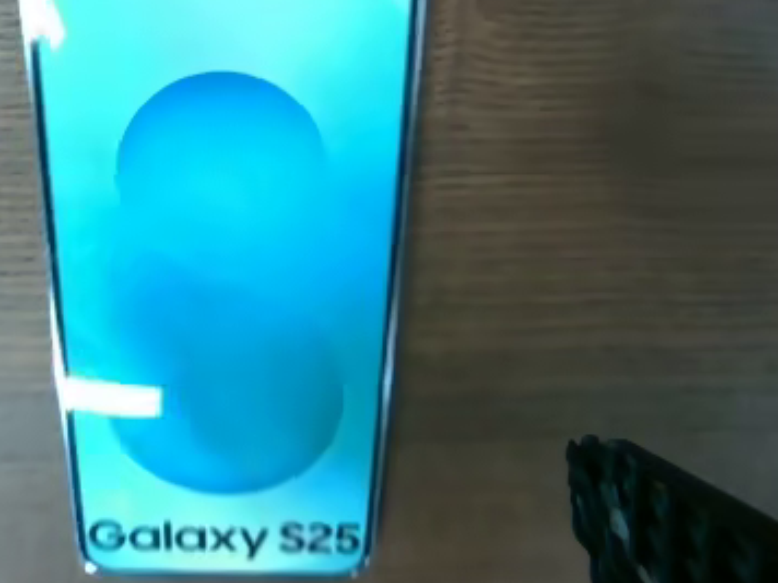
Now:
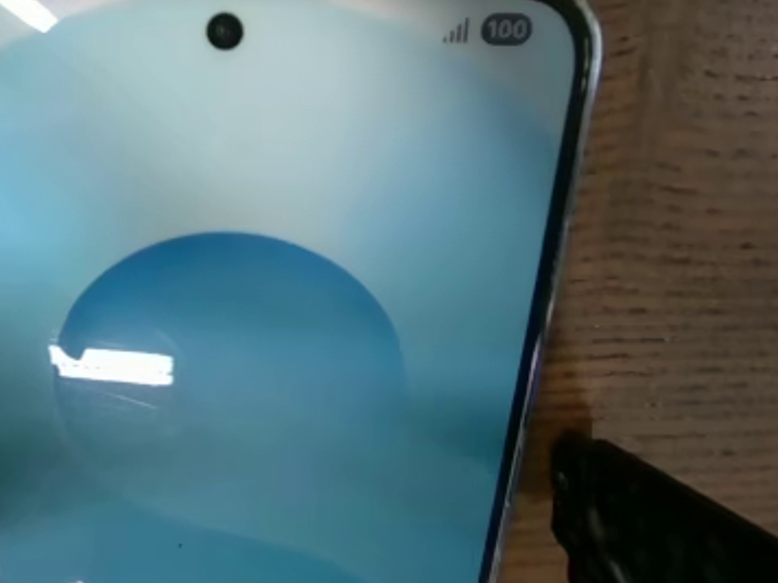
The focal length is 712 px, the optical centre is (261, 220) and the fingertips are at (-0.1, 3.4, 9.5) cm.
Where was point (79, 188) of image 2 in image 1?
[138, 46]
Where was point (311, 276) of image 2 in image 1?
[270, 98]
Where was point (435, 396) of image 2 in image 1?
[344, 173]
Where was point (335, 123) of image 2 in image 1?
[282, 4]
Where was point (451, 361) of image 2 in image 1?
[354, 154]
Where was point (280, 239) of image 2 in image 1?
[253, 75]
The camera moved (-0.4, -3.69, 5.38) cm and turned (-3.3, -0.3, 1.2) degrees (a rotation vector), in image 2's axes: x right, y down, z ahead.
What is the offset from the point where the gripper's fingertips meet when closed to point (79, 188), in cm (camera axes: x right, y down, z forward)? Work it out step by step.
Match in image 1: (138, 46)
Lens distortion: small
Corrected for the turn = (138, 46) rotated by (3.3, 0.3, -1.2) degrees = (136, 5)
Shift in y = 5 - 188 = -183 px
Pixels from centre = 5 - 220 = -215 px
Depth = (focal length · move down - pixels from centre · move ahead) / shift = (712 · (-3.69) - (-215) · 5.38) / (-183) = (-2627.28 - (-1156.7)) / (-183) = -1470.58 / (-183) = 8.0 cm
Right of the camera = (x - centre x) · depth / focal length = (79 - 261) · 8.0 / 712 = -2.0 cm
Down from the camera = (y - centre y) · depth / focal length = (188 - 220) · 8.0 / 712 = -0.4 cm
From the fingertips = (right, down, depth) - fingertips = (-2.0, -0.4, 8.0) - (-0.1, 3.4, 9.5) = (-1.9, -3.8, -1.5) cm
If I closed now, would that point be between the fingertips? no
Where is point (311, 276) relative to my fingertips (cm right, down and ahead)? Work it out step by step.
Match in image 1: (270, 98)
Lens distortion: small
Corrected for the turn = (270, 98) rotated by (3.3, 0.3, -1.2) degrees = (271, 55)
Shift in y = 55 - 276 = -221 px
Pixels from centre = 55 - 220 = -165 px
Depth = (focal length · move down - pixels from centre · move ahead) / shift = (712 · (-3.69) - (-165) · 5.38) / (-221) = (-2627.28 - (-887.7)) / (-221) = -1739.58 / (-221) = 7.9 cm
Right of the camera = (x - centre x) · depth / focal length = (311 - 261) · 7.9 / 712 = 0.6 cm
Down from the camera = (y - centre y) · depth / focal length = (276 - 220) · 7.9 / 712 = 0.6 cm
From the fingertips = (right, down, depth) - fingertips = (0.6, 0.6, 7.9) - (-0.1, 3.4, 9.5) = (0.7, -2.8, -1.6) cm
If I closed now, would that point be between the fingertips? no
